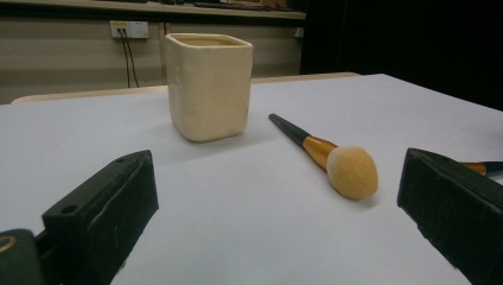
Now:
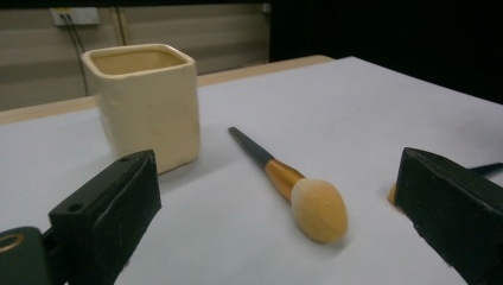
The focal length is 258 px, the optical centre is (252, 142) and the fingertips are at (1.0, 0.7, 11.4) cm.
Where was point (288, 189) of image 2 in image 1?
[324, 157]
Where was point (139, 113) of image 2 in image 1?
[207, 81]
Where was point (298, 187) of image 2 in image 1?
[334, 151]
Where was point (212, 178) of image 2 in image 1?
[256, 148]
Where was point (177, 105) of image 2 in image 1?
[235, 79]
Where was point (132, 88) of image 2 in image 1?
[205, 58]
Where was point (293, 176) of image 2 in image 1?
[329, 146]
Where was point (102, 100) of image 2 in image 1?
[179, 70]
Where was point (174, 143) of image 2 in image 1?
[228, 113]
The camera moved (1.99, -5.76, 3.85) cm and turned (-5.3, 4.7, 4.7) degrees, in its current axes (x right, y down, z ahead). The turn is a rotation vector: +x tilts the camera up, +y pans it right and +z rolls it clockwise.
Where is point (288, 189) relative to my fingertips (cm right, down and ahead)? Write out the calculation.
Match in image 1: (324, 157)
Lens distortion: small
Without the rotation = (324, 157) rotated by (5.3, -4.7, -4.7) degrees = (302, 128)
Disparity in y = 128 - 189 = -61 px
Pixels from centre = 128 - 142 = -14 px
Depth = (focal length · move down - pixels from centre · move ahead) / disparity = (258 · (-5.76) - (-14) · 3.85) / (-61) = (-1486.08 - (-53.9)) / (-61) = -1432.18 / (-61) = 23.5 cm
Right of the camera = (x - centre x) · depth / focal length = (288 - 252) · 23.5 / 258 = 3.3 cm
Down from the camera = (y - centre y) · depth / focal length = (189 - 142) · 23.5 / 258 = 4.3 cm
From the fingertips = (right, down, depth) - fingertips = (3.3, 4.3, 23.5) - (1.0, 0.7, 11.4) = (2.3, 3.6, 12.1) cm
Would the fingertips close on that exact spot? no
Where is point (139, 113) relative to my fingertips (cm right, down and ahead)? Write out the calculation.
Match in image 1: (207, 81)
Lens distortion: small
Without the rotation = (207, 81) rotated by (5.3, -4.7, -4.7) degrees = (177, 59)
Disparity in y = 59 - 113 = -54 px
Pixels from centre = 59 - 142 = -83 px
Depth = (focal length · move down - pixels from centre · move ahead) / disparity = (258 · (-5.76) - (-83) · 3.85) / (-54) = (-1486.08 - (-319.55)) / (-54) = -1166.53 / (-54) = 21.6 cm
Right of the camera = (x - centre x) · depth / focal length = (139 - 252) · 21.6 / 258 = -9.5 cm
Down from the camera = (y - centre y) · depth / focal length = (113 - 142) · 21.6 / 258 = -2.4 cm
From the fingertips = (right, down, depth) - fingertips = (-9.5, -2.4, 21.6) - (1.0, 0.7, 11.4) = (-10.5, -3.1, 10.2) cm
Would the fingertips close on that exact spot? no
